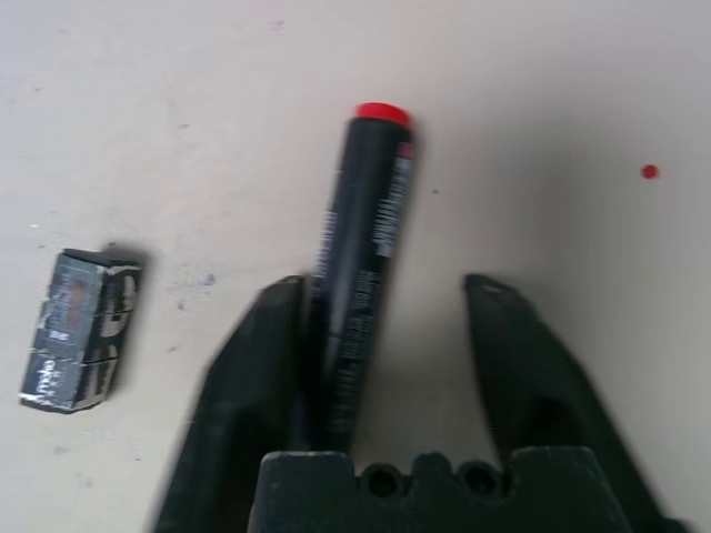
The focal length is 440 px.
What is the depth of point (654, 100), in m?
0.12
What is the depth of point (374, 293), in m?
0.12
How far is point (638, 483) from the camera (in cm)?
6.5
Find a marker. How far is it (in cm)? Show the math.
Pixel: (363, 217)
Edge pixels: (315, 429), (390, 106)
Size in pixels = √((390 - 315)² + (429 - 106)²) = 332 px
True size ≈ 8.6 cm
Distance from the camera = focal length · true size / size in pixels = 440 · 8.6 / 332 = 11.4 cm
